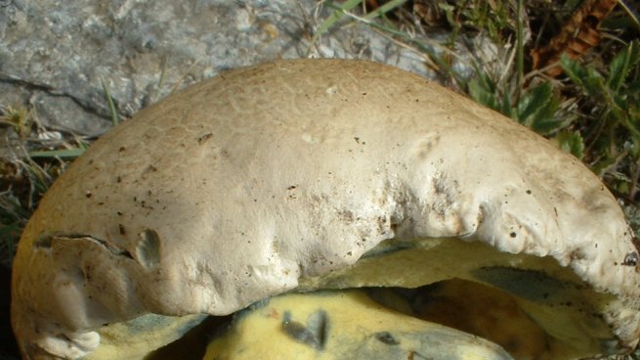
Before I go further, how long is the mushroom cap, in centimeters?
It measures roughly 6.6cm.
